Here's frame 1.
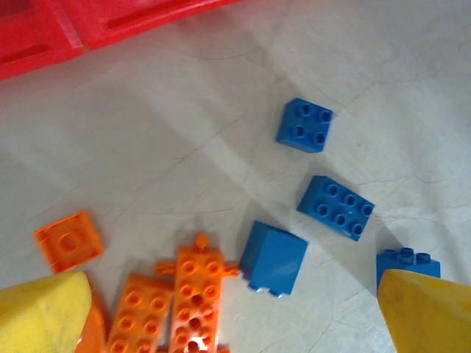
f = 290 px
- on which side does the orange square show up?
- left
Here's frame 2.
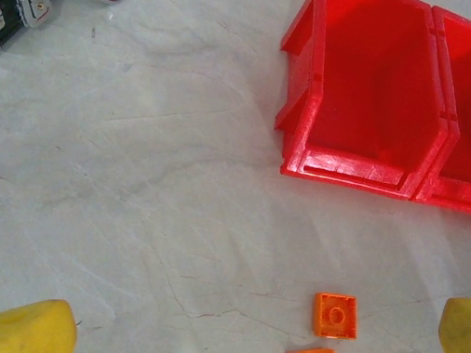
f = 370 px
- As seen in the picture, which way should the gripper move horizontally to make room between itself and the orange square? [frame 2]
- left
